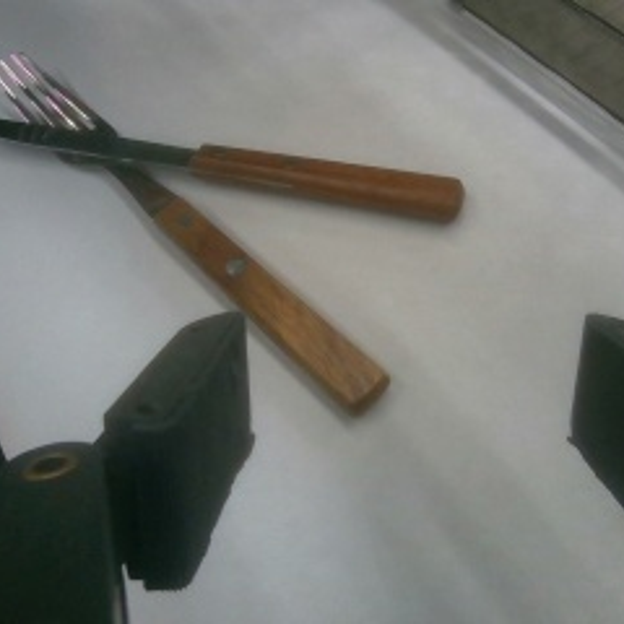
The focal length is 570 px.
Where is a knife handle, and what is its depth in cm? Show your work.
Location: (419, 196)
Opposite edges: (194, 158), (461, 202)
Apparent span = sqrt((461 - 194)**2 + (202 - 158)**2) = 271 px
Real span ~ 9.7 cm
Distance from the camera = focal length * real span / apparent span = 570 * 9.7 / 271 = 20.4 cm
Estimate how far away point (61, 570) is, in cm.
5.3
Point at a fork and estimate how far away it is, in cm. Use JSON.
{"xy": [50, 105], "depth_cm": 23.2}
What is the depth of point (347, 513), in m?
0.155
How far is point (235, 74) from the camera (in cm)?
24.0
